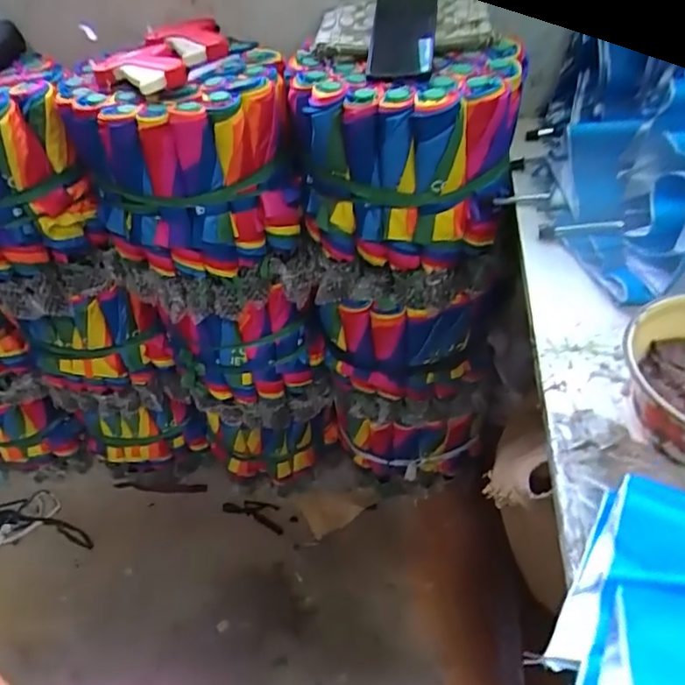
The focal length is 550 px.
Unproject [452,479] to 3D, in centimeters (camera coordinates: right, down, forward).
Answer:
(23.8, 29.7, 119.8)

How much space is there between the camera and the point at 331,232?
734 millimetres

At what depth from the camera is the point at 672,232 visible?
0.52m

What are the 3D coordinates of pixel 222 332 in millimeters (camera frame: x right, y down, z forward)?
(-191, -16, 877)

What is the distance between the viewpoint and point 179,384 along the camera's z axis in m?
1.09

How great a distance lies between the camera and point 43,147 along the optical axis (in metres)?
0.76

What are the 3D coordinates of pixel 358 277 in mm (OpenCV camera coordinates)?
(24, -95, 805)

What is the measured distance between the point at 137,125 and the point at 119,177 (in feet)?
0.38

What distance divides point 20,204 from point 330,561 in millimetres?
884

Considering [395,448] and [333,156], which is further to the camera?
[395,448]

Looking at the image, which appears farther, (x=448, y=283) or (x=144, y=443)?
(x=144, y=443)

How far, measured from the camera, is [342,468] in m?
1.26

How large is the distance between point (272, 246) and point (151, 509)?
2.656 feet

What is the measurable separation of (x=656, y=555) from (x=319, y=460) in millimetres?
945

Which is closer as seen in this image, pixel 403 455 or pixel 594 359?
pixel 594 359

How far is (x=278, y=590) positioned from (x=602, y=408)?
0.89 metres

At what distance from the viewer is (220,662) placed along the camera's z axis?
106.5 cm

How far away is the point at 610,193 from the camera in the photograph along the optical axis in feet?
1.99

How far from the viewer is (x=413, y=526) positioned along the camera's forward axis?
119.6 centimetres

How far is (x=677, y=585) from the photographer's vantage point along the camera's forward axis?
0.32 meters

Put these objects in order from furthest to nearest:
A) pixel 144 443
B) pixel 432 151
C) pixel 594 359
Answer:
pixel 144 443
pixel 432 151
pixel 594 359

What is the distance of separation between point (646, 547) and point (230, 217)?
581 mm

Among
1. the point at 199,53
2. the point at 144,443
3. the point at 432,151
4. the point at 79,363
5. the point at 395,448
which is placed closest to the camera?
the point at 432,151
